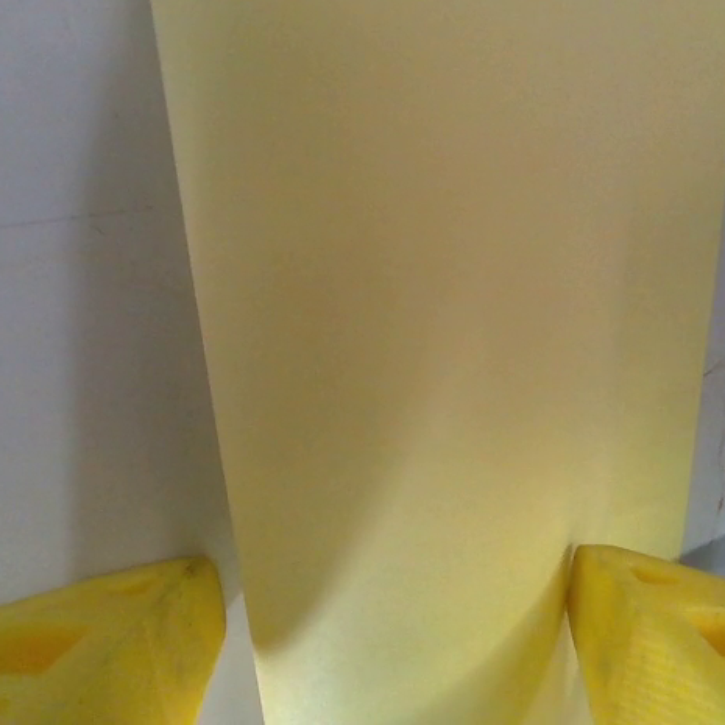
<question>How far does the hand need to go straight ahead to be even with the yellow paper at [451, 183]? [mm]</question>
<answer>Close to 21 mm.</answer>
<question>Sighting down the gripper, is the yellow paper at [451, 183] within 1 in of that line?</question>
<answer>no</answer>
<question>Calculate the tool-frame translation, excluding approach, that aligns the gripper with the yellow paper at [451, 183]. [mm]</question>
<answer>Move the gripper 9 mm to the right and 55 mm up.</answer>
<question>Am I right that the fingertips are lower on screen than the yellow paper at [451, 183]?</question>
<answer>Yes.</answer>
